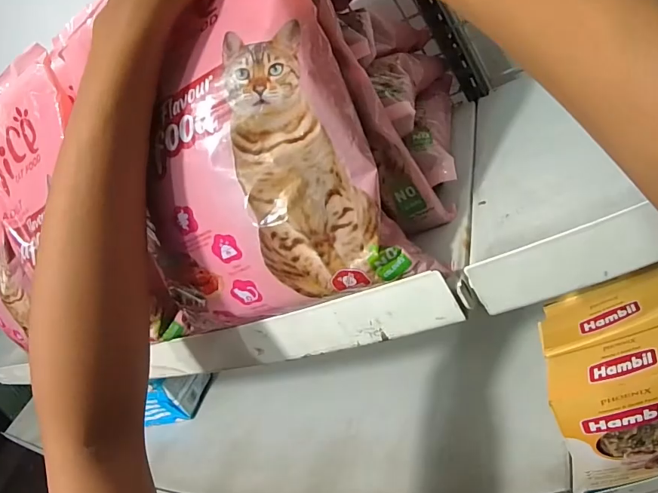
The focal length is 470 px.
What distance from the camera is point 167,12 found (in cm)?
22.5

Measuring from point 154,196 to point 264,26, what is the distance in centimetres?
12.3

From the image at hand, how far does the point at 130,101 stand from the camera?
227 mm

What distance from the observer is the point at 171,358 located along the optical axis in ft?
1.220

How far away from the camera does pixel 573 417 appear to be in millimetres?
278

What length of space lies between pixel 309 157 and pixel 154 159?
0.098 meters

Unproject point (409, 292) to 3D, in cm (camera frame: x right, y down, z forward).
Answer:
(4.4, 2.6, 25.3)

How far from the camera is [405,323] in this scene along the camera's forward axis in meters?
0.268

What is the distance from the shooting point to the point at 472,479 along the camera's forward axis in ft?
1.474

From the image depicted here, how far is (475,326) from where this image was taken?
2.060 ft

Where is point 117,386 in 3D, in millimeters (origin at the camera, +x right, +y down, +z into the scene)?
(-122, 84, 242)

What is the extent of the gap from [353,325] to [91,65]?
0.713ft

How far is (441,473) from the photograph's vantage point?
47.8cm

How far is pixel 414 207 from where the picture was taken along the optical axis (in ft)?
0.978

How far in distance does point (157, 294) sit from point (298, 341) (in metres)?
0.124

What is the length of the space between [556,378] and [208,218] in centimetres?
25.0

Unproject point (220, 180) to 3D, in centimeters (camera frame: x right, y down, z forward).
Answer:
(-6.0, -3.6, 24.8)

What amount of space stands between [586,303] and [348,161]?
0.729 feet
